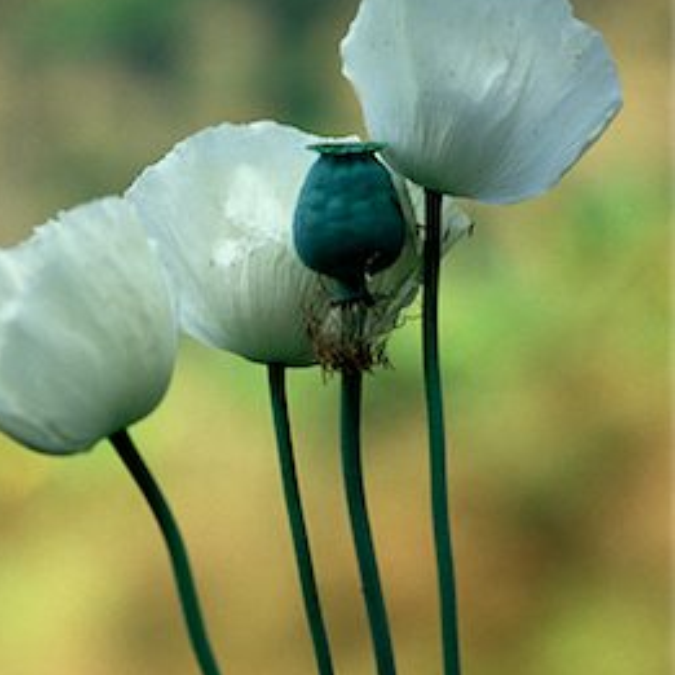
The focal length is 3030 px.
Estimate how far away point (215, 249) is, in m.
0.982
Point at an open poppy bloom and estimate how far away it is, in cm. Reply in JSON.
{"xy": [254, 244], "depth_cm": 97.2}
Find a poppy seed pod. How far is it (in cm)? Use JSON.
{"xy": [347, 218], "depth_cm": 92.4}
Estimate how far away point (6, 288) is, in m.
0.949
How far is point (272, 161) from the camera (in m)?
1.002
